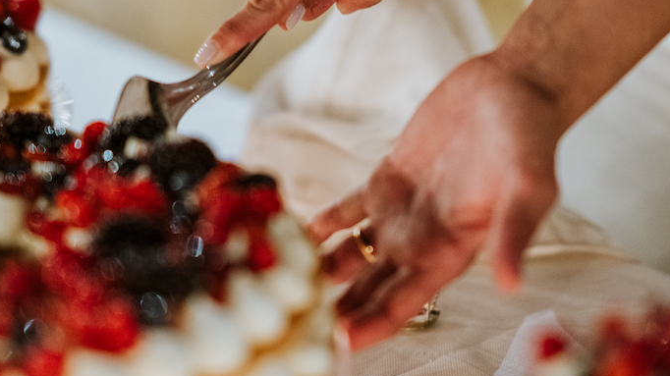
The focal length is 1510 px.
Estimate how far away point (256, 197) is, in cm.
64.6
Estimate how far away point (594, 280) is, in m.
0.819
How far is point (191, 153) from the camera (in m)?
0.671
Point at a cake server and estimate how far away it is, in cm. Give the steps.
Position in the image: (175, 92)
Edge pixels: (113, 116), (263, 37)
Size in pixels = √((263 - 113)² + (116 - 37)²) = 170 px
Real size ≈ 9.0 cm
Distance from the camera = focal length × real size / size in pixels = 1510 × 9.0 / 170 = 79.9 cm
